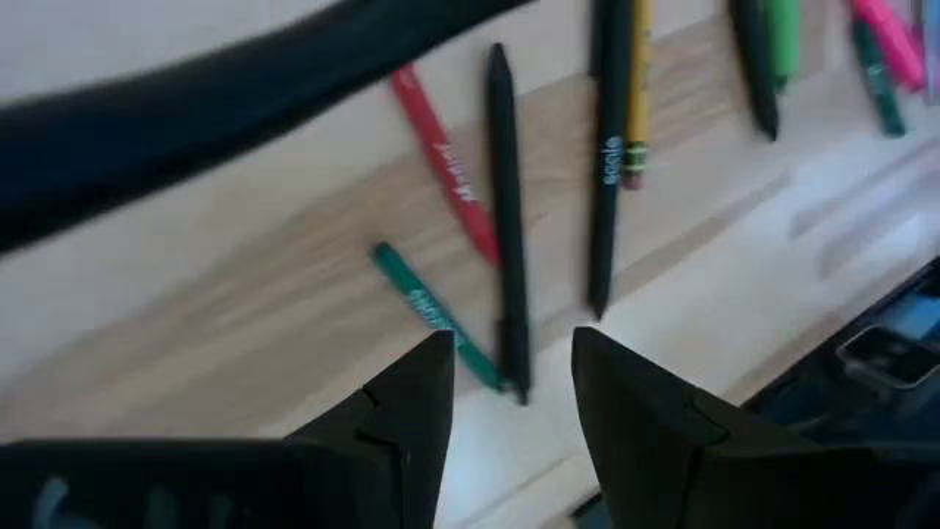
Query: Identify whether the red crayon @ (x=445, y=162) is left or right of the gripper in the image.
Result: Left, as far as I can tell.
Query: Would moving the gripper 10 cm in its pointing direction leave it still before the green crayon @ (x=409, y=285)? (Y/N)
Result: N
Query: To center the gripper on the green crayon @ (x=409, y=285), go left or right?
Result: Left, no doubt.
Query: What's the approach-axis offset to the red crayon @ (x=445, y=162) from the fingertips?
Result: Still 7.0 cm.
